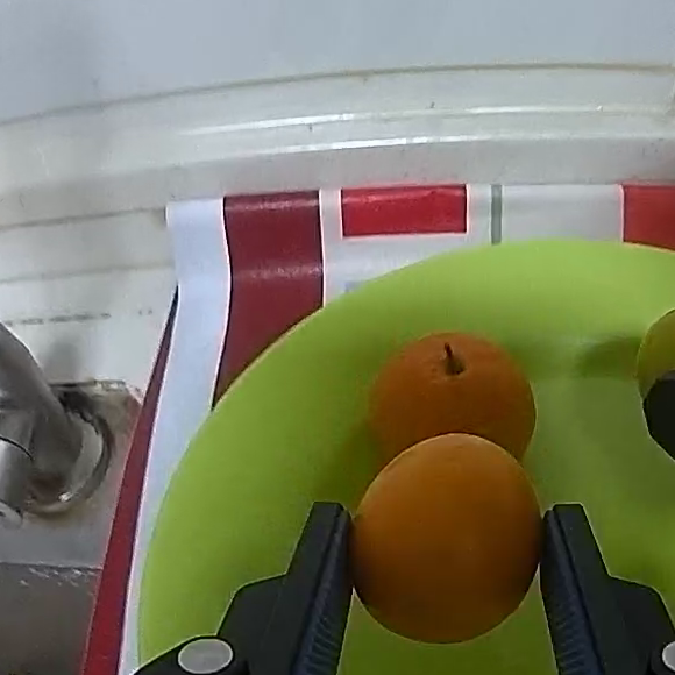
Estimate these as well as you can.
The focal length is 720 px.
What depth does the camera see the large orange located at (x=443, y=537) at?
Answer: 10.4 cm
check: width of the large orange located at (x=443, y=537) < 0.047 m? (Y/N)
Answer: Y
